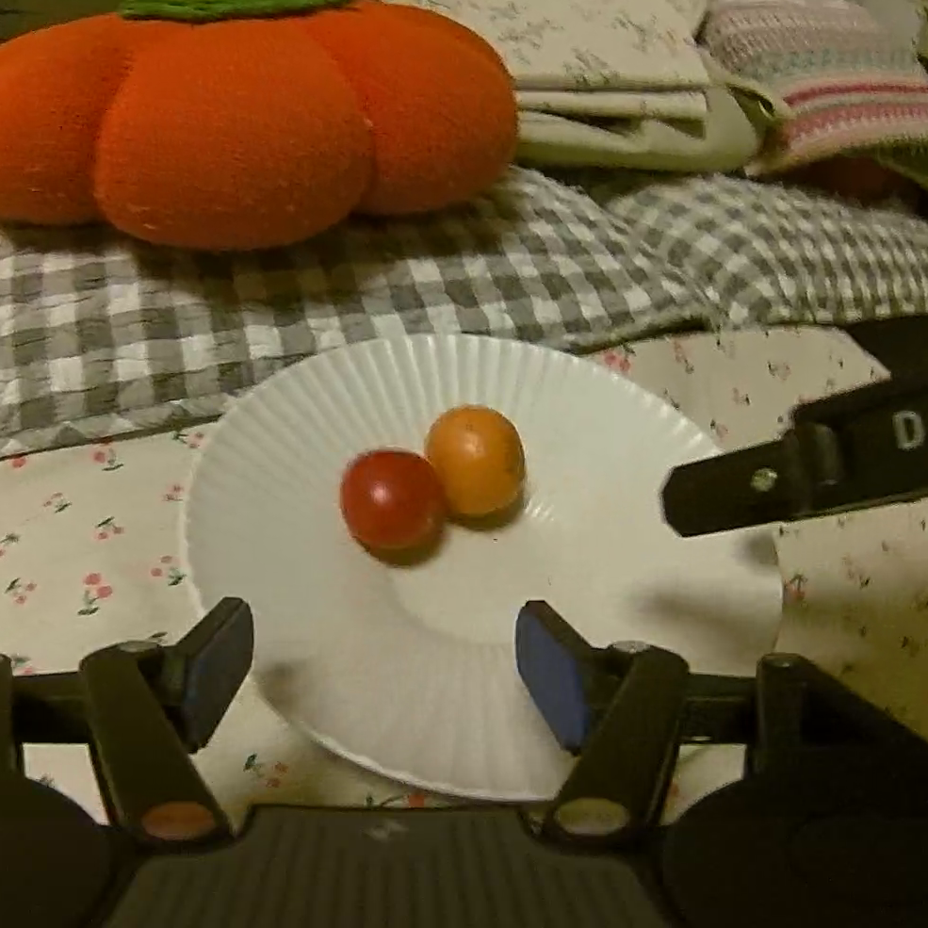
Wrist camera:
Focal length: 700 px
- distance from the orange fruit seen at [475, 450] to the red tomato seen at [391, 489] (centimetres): 3.6
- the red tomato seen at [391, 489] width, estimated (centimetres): 3.8
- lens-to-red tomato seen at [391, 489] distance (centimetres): 25.2
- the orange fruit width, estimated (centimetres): 3.4
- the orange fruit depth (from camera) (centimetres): 26.2
